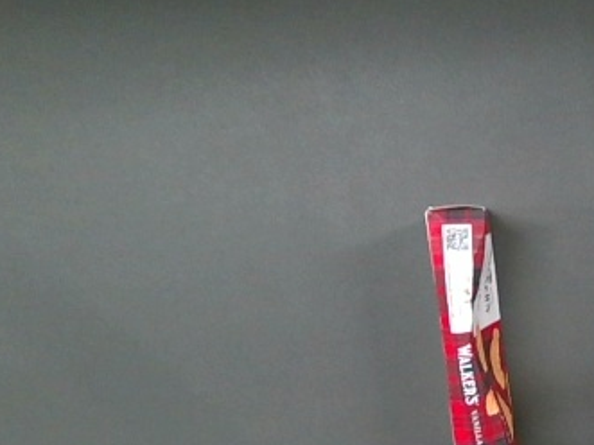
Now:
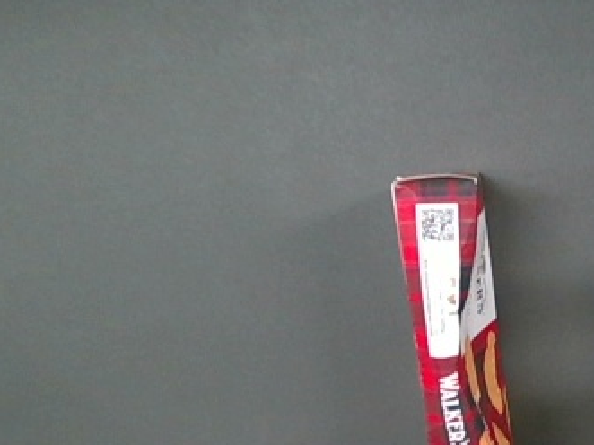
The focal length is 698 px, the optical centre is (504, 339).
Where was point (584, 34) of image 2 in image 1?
[563, 109]
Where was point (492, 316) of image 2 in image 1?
[497, 316]
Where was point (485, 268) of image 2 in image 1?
[491, 279]
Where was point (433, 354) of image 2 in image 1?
[453, 331]
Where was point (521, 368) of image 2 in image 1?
[518, 358]
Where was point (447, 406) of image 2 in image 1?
[463, 369]
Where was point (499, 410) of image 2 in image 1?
[502, 386]
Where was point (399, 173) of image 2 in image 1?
[430, 204]
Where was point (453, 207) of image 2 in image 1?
[468, 227]
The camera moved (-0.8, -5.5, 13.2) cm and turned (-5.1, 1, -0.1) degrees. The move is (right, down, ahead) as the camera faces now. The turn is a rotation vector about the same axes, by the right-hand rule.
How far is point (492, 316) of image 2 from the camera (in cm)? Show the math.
In image 1: (497, 316)
Lens distortion: small
With the camera's turn undone = (497, 316) rotated by (5.1, -1, 0.1) degrees = (485, 253)
Parallax in y = 253 - 316 = -63 px
Pixels from centre = 253 - 339 = -86 px
Depth = (focal length * move down - pixels from centre * move ahead) / parallax = (698 * (-5.5) - (-86) * 13.2) / (-63) = (-3839 - (-1135.2)) / (-63) = -2703.8 / (-63) = 42.9 cm
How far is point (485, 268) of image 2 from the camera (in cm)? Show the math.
In image 1: (491, 279)
Lens distortion: small
With the camera's turn undone = (491, 279) rotated by (5.1, -1, 0.1) degrees = (479, 216)
Parallax in y = 216 - 268 = -52 px
Pixels from centre = 216 - 339 = -123 px
Depth = (focal length * move down - pixels from centre * move ahead) / parallax = (698 * (-5.5) - (-123) * 13.2) / (-52) = (-3839 - (-1623.6)) / (-52) = -2215.4 / (-52) = 42.6 cm
